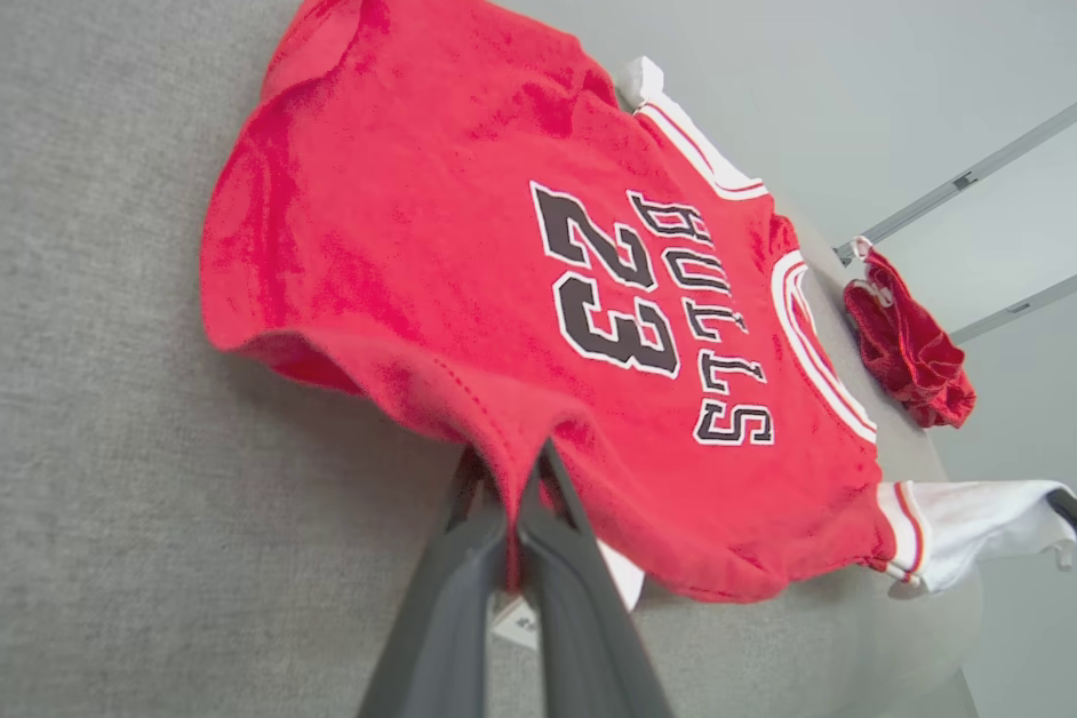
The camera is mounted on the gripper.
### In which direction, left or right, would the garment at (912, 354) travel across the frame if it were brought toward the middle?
left

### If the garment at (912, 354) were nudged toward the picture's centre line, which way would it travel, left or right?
left

